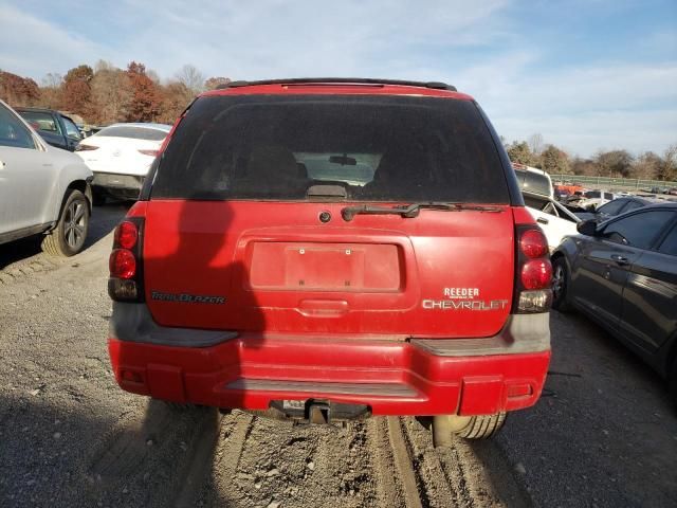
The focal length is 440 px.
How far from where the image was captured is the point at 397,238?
1.90 meters

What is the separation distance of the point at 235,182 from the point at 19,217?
152 inches

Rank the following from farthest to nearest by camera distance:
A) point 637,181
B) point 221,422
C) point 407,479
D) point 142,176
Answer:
1. point 637,181
2. point 142,176
3. point 221,422
4. point 407,479

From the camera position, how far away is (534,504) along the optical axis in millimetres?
2180

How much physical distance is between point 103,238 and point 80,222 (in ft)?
2.85

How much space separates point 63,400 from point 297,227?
2.07m

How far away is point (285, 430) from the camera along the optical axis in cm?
267

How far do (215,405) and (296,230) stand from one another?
894 millimetres

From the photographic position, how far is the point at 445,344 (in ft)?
6.32

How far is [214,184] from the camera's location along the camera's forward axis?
202 centimetres

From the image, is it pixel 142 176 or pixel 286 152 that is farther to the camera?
pixel 142 176

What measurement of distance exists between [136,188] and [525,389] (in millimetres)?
7804

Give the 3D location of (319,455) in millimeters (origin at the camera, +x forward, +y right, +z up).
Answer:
(2459, -103, -1127)

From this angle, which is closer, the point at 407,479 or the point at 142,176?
the point at 407,479

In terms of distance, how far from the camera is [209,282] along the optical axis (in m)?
1.95

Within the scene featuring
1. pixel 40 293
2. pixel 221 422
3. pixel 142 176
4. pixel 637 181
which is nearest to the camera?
pixel 221 422

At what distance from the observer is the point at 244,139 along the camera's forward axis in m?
2.16

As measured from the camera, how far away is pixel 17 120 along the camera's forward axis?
489cm

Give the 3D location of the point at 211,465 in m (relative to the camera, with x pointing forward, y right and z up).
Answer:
(2.32, -0.67, -1.12)

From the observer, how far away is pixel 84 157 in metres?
8.07

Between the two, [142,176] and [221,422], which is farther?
[142,176]

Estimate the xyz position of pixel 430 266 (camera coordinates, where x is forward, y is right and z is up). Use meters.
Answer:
(1.91, 0.40, -0.05)

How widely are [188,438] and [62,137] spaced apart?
390 inches
